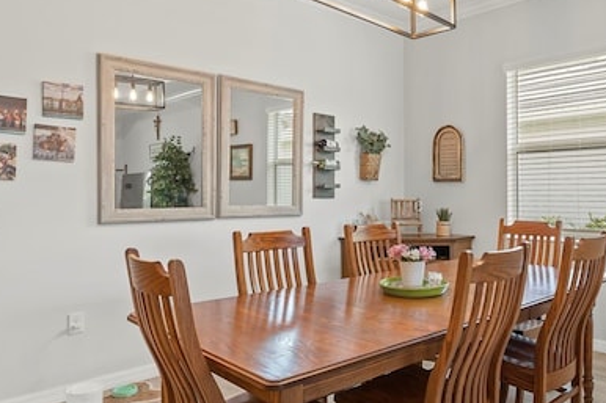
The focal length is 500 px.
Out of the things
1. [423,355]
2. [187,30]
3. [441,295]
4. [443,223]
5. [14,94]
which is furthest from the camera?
[443,223]

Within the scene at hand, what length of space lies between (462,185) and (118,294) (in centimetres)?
294

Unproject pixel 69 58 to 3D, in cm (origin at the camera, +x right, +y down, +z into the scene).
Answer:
(-134, -84, 318)

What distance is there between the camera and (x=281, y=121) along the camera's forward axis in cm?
410

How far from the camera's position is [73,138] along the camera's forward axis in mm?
3189

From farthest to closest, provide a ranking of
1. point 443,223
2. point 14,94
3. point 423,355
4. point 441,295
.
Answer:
point 443,223
point 14,94
point 441,295
point 423,355

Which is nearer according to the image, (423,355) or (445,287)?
(423,355)

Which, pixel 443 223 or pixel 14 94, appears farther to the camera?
pixel 443 223

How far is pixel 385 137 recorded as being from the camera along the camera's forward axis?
4717 millimetres

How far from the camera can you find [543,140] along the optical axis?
391 centimetres

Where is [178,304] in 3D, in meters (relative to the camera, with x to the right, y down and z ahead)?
(-0.33, 0.28, 1.40)

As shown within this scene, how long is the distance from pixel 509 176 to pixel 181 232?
270cm

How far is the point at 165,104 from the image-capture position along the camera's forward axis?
3509mm

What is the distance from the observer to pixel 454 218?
4.49 meters

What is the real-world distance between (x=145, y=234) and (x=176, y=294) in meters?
2.16

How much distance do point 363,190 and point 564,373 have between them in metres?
2.74

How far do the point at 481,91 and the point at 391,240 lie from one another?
196 centimetres

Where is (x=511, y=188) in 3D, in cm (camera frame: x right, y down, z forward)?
(182, -11, 411)

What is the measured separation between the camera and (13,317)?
3.02 meters

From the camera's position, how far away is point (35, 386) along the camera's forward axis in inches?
121

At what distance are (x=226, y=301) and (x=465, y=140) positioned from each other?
300cm

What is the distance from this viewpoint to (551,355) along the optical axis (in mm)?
2073

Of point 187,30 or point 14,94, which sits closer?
point 14,94
